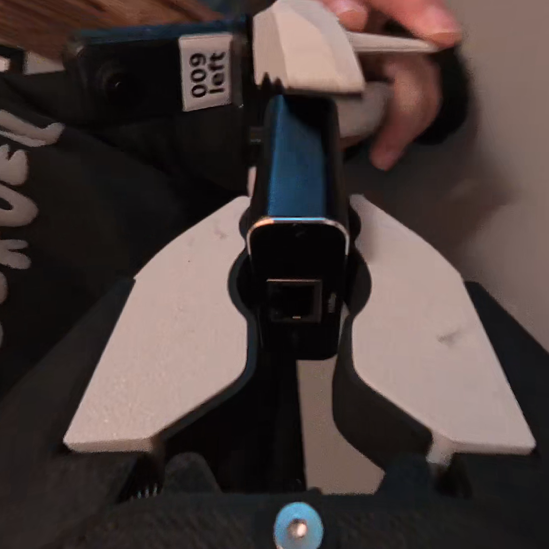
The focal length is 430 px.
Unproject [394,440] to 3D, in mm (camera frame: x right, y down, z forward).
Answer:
(19, 26, 70)

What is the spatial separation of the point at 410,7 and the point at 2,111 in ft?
1.274

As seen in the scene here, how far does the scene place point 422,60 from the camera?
0.189 meters

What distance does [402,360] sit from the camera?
76 millimetres

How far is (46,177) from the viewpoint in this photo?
1.218 feet

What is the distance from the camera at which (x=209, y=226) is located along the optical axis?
0.113 m

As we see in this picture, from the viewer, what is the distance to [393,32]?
0.599 feet

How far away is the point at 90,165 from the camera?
1.271 feet

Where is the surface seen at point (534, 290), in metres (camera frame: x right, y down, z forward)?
(0.123, 0.006, 0.197)

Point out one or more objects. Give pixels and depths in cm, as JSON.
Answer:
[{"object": "single port", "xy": [294, 301], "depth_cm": 10.2}, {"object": "switch", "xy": [296, 250], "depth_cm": 9.2}]

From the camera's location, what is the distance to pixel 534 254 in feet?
0.652

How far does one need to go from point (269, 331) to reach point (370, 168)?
8.47 inches

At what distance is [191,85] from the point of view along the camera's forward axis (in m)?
0.225

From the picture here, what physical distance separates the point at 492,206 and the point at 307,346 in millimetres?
158
